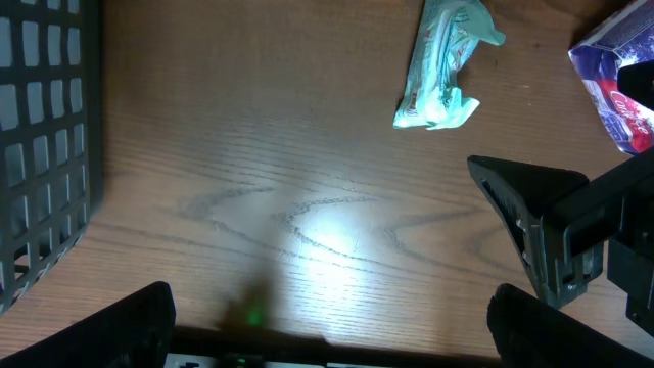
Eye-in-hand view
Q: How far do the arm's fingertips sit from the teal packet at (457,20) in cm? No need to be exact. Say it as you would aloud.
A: Twenty-four centimetres.
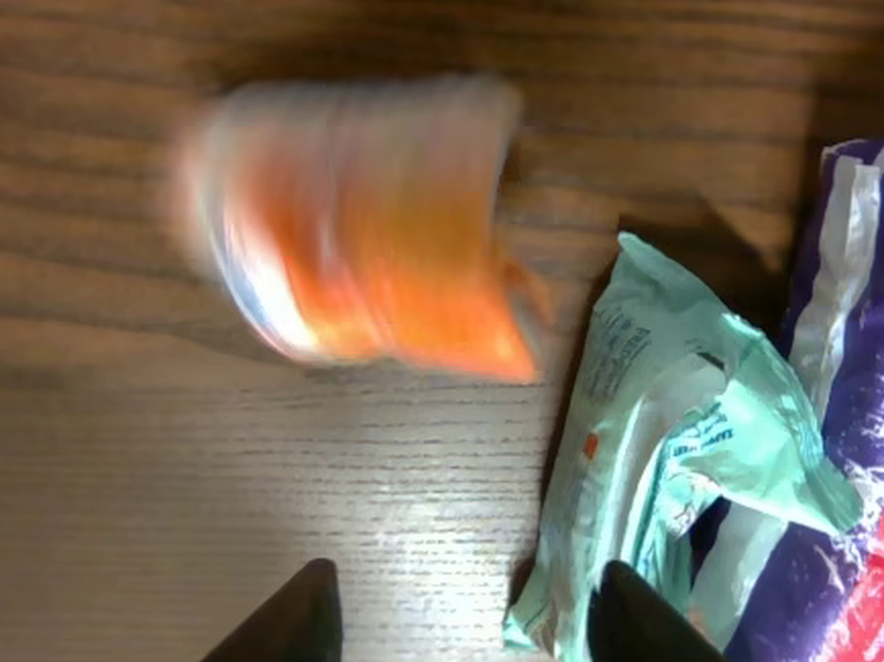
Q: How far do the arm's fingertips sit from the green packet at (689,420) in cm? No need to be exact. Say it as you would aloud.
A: Six centimetres.
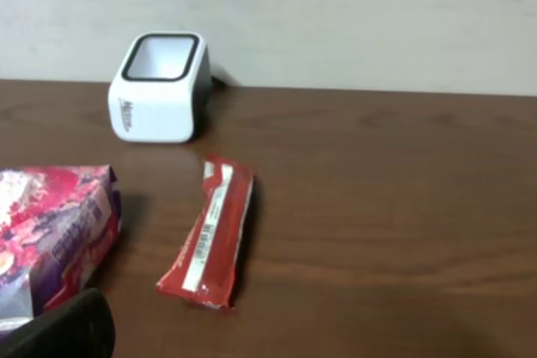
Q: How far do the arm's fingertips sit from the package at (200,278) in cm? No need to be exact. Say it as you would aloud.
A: Twenty-two centimetres.
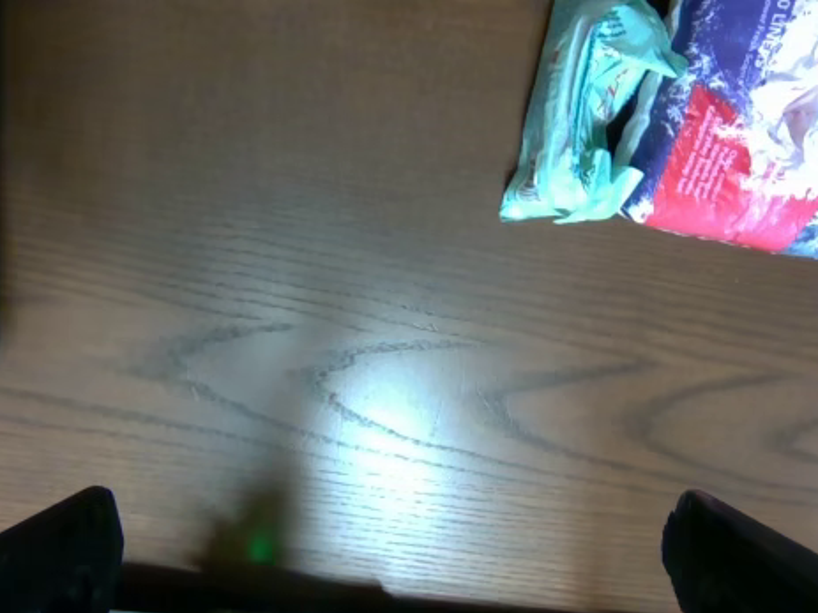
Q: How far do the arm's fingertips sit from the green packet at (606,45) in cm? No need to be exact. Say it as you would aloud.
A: Twenty-four centimetres.
